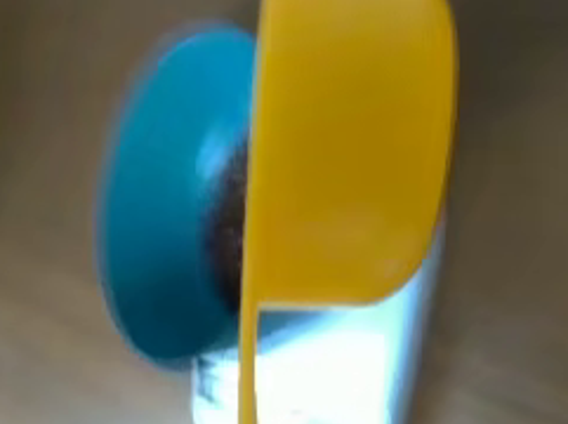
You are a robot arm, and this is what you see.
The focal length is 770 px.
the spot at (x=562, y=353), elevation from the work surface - 0.0 centimetres
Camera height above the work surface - 31.5 centimetres
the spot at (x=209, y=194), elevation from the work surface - 4.3 centimetres
